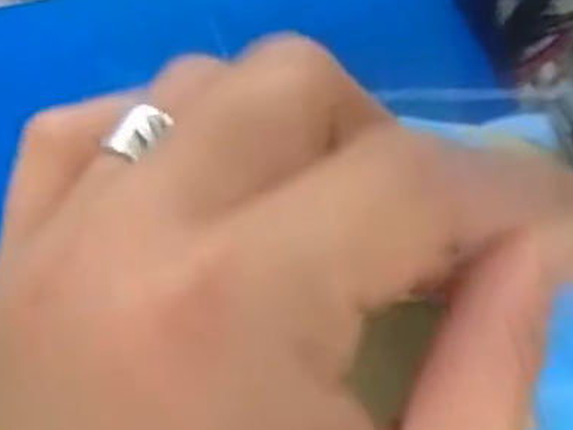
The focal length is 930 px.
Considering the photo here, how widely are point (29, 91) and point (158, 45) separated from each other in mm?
127

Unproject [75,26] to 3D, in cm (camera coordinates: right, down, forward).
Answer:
(-18.4, -16.4, 79.5)

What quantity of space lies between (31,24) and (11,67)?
0.041 metres

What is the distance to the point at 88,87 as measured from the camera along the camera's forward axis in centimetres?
81.0

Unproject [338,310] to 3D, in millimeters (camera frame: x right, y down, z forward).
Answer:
(7, 13, 128)

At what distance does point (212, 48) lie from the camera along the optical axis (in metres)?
0.852

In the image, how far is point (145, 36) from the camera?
832 mm

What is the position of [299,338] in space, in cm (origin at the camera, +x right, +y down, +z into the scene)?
(0.2, 1.6, 12.5)

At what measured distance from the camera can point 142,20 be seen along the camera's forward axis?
0.826 meters

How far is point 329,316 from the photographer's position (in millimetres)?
127

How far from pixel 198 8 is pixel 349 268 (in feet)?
2.424

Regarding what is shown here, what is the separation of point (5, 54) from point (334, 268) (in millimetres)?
694

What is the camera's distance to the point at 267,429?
123 mm

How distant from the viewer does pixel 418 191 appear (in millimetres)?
140

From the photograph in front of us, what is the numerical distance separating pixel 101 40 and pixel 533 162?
2.310ft

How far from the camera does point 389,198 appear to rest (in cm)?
13.7

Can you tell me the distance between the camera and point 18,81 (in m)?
0.774
